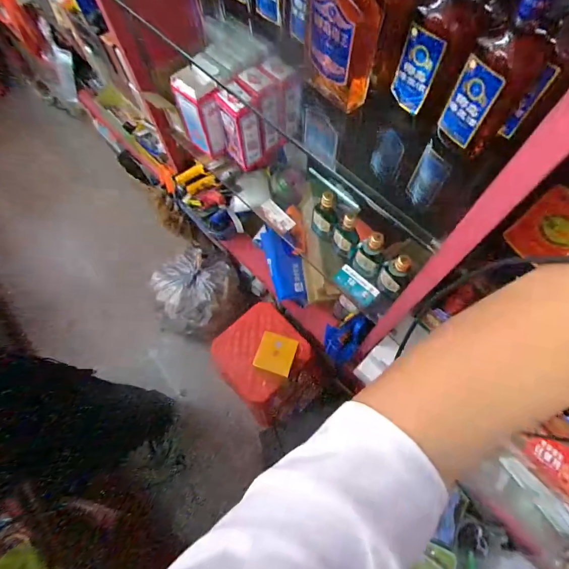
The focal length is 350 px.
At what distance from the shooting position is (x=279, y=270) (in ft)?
3.67

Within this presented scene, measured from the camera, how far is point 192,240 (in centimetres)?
141.9

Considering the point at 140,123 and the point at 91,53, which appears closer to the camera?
the point at 91,53

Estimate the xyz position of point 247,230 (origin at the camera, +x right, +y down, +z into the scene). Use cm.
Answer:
(-13.0, -18.8, 123.0)

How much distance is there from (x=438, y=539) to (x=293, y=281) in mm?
832

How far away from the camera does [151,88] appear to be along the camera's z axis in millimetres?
883

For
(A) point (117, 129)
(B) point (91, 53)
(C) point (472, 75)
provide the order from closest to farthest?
(C) point (472, 75) < (B) point (91, 53) < (A) point (117, 129)

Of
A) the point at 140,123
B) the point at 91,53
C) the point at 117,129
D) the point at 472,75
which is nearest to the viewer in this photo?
the point at 472,75

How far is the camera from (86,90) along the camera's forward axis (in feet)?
4.57

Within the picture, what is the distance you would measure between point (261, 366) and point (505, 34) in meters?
0.79

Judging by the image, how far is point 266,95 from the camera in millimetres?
821

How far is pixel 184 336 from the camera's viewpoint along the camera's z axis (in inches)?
57.90

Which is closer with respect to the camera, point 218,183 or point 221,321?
point 218,183

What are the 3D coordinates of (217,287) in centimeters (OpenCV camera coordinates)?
(-27.8, 1.4, 146.6)

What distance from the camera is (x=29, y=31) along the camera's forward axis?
1.22 m

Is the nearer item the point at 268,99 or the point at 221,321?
the point at 268,99

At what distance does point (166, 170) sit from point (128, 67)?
1.416ft

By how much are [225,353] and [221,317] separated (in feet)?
1.31

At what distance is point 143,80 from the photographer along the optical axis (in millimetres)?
868

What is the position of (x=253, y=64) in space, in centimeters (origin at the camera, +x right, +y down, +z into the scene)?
(-7.4, -52.3, 83.9)

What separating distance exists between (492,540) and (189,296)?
127.9cm

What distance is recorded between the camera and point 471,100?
45.9 cm

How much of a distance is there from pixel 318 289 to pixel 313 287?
0.112ft
